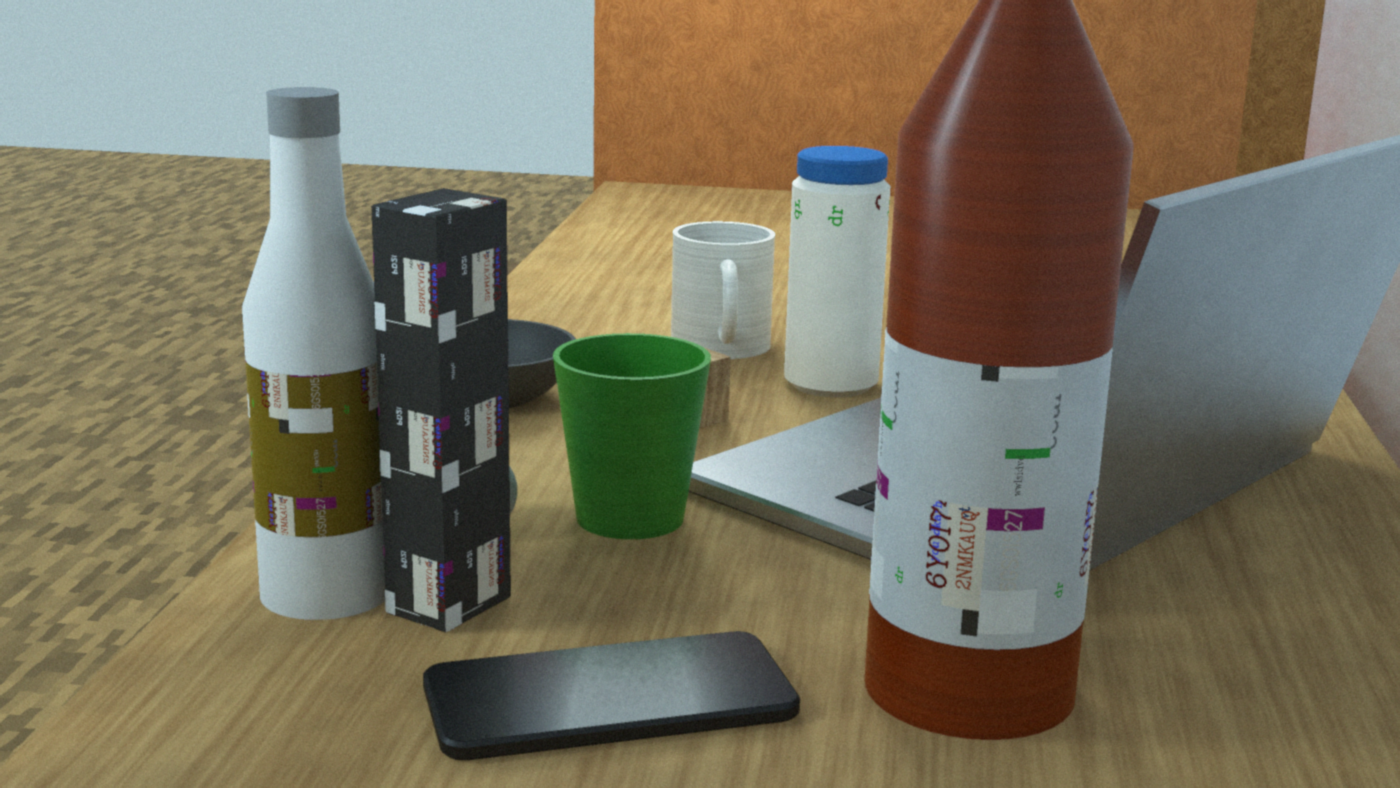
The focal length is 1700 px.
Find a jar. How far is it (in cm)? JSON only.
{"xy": [836, 270], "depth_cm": 105.0}
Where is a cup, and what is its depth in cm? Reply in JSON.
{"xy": [631, 429], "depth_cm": 82.9}
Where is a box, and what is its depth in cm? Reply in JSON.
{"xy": [443, 403], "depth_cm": 71.9}
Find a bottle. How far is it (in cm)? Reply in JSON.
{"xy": [313, 378], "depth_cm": 72.5}
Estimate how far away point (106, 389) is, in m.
3.326
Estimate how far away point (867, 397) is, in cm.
108.4
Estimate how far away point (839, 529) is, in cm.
84.8
